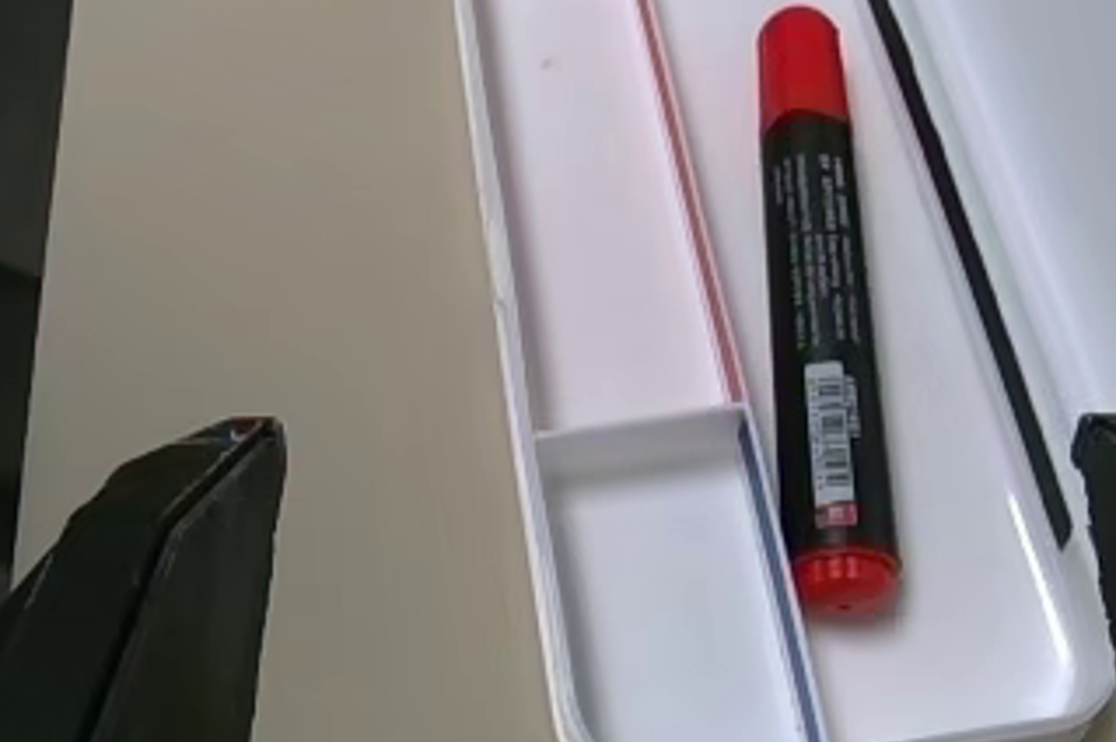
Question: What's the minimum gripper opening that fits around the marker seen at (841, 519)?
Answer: 1.7 cm

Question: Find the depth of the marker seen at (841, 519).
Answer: 21.8 cm

